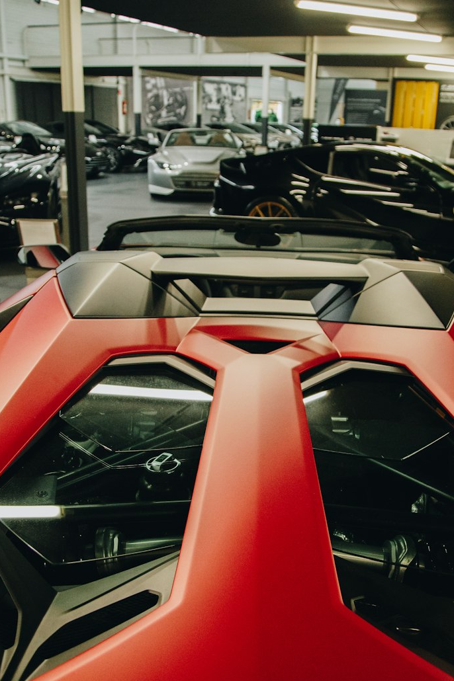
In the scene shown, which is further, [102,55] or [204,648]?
[102,55]

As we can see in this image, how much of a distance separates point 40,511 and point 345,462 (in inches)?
27.6

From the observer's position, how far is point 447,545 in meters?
1.33

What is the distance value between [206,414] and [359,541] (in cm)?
52

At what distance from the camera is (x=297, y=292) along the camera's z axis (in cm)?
223

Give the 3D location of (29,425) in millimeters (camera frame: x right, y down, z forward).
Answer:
(-347, 150, 1190)

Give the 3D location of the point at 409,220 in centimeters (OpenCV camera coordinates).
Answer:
(193, -127, 709)

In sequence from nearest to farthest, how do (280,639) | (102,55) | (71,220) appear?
1. (280,639)
2. (71,220)
3. (102,55)

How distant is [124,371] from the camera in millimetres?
1350

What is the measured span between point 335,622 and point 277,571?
10cm

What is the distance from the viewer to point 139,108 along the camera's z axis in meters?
22.1

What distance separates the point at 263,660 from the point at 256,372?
20.3 inches

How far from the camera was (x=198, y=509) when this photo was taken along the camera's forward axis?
100 cm

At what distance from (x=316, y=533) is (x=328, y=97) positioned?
1191 inches

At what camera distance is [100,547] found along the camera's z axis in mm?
1312

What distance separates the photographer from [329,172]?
749 centimetres

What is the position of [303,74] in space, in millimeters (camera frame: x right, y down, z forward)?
(3005, -10391, 26572)

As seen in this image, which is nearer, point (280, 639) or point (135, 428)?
point (280, 639)

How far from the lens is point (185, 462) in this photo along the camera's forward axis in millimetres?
1546

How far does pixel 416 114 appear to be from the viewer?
16.8 meters

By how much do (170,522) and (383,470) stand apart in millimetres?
547

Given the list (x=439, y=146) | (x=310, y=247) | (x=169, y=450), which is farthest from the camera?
(x=439, y=146)

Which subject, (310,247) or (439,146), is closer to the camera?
(310,247)
